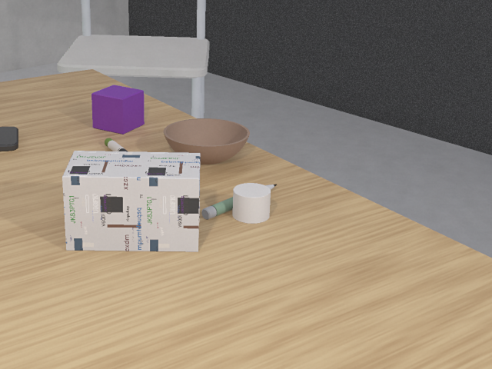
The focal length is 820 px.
distance the cube at (x=118, y=109) to the cylinder at (x=251, y=203) (metres): 0.308
the cube at (x=118, y=109) depth (from camera) (metres): 1.044
lens-to-spot at pixel (x=108, y=228) distance (metres): 0.746
depth at the box at (x=132, y=201) (metres): 0.737
the spot at pixel (x=176, y=232) camera distance (metres): 0.750
camera range to the bowl at (x=207, y=136) (metres): 1.018
lens-to-cylinder at (x=251, y=203) distance (metres): 0.812
